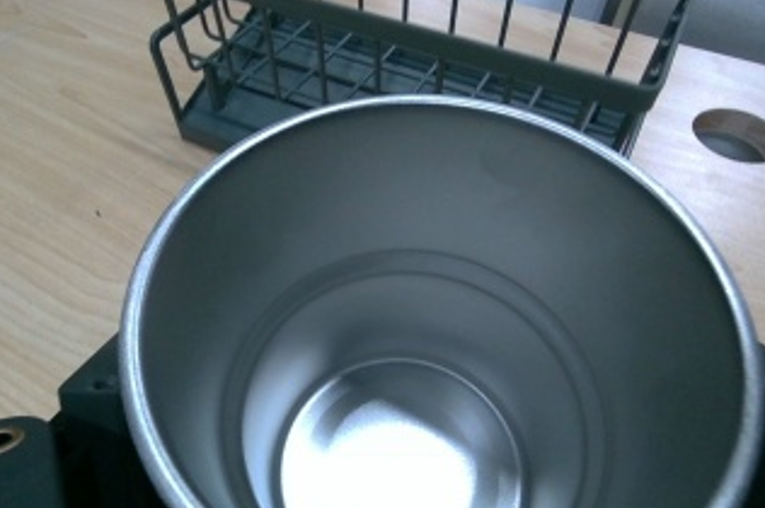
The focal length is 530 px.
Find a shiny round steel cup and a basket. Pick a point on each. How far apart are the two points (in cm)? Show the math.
Shiny round steel cup: pixel (439, 356), depth ≈ 12.5 cm
Basket: pixel (286, 52), depth ≈ 30.1 cm
Offset in the image plane ≈ 16.3 cm
Depth offset = 30.1 − 12.5 = 17.6 cm
Total distance = √(offset in the image plane² + depth offset²) = √(16.3² + 17.6²) = 24.0 cm
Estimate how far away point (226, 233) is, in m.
0.085
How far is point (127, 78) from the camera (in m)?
0.349
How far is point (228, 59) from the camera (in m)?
0.292
